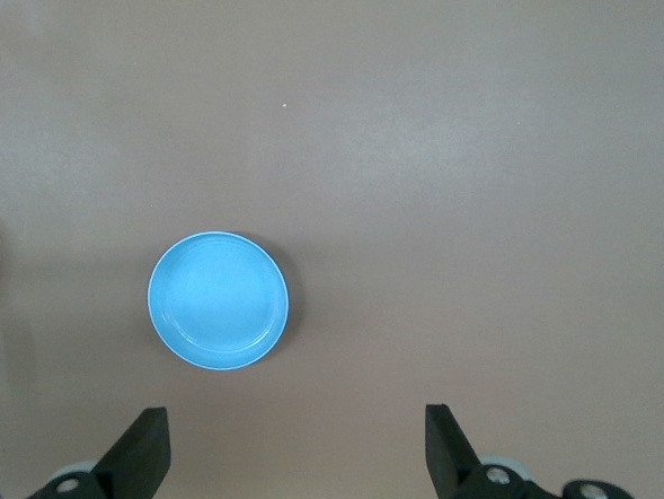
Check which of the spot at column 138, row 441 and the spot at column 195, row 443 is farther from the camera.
The spot at column 195, row 443.

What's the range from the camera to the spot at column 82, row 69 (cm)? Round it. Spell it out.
Fifty-nine centimetres.

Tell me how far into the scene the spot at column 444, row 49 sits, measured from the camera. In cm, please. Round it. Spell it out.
Fifty-seven centimetres.

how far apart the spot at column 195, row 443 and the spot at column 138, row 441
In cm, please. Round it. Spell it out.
Sixty centimetres.

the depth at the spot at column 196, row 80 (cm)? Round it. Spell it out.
Fifty-eight centimetres.

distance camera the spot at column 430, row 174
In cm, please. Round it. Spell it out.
Fifty-nine centimetres.

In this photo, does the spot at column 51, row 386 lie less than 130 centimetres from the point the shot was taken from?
Yep.

